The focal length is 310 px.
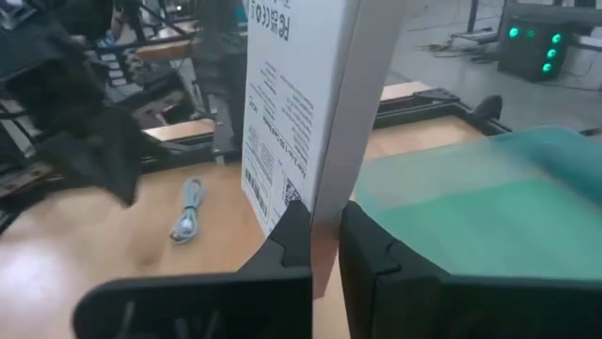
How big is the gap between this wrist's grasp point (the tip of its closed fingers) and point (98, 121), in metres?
0.231

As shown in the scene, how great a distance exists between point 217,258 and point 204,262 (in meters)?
0.014

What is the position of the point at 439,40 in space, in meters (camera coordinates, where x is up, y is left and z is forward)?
(1.730, -1.862, 4.042)

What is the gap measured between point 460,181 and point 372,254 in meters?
0.342

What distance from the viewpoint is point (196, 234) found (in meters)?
0.364

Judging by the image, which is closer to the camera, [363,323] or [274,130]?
[363,323]

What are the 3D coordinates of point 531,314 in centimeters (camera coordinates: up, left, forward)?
(-1.8, -2.9, 3.7)

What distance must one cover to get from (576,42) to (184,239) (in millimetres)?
3916

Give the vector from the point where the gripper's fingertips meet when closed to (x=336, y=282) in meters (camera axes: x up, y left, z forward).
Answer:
(-0.087, -0.023, 0.178)

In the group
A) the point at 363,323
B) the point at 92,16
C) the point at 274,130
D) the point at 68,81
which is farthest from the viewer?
the point at 92,16

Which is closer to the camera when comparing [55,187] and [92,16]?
[92,16]

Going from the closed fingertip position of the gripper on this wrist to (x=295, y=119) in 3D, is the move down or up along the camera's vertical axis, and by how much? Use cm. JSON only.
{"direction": "up", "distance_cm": 3.5}

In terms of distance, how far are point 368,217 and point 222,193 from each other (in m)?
0.362

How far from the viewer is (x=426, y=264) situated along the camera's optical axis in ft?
0.213

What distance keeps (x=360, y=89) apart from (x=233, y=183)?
387 millimetres

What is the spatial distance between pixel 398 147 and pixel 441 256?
21.5cm

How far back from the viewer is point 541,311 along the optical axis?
0.037 m

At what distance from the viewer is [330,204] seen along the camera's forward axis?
94 mm

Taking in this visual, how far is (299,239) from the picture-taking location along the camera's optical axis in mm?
73

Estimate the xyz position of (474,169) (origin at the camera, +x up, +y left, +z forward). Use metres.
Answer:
(0.001, -0.206, 0.358)

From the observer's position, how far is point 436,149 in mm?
338

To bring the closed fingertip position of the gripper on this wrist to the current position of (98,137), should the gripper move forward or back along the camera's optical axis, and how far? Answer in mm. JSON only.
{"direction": "forward", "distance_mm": 136}

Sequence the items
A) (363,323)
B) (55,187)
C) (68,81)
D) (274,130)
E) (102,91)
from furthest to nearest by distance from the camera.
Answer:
(55,187), (102,91), (68,81), (274,130), (363,323)

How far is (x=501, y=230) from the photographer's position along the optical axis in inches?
12.37

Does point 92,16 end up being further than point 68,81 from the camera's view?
Yes

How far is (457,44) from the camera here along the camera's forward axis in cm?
393.7

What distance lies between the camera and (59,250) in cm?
36.7
